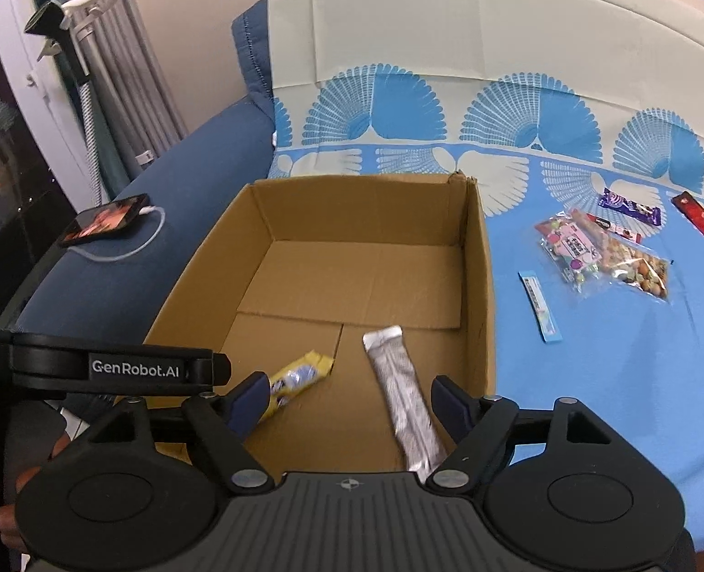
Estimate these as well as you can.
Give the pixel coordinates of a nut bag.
<638, 267>
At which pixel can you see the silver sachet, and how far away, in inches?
<405, 395>, 11.4in
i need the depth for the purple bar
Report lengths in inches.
16.5
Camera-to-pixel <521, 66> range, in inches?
17.8
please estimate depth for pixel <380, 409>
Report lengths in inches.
11.6
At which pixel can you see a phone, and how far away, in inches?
<108, 219>, 14.3in
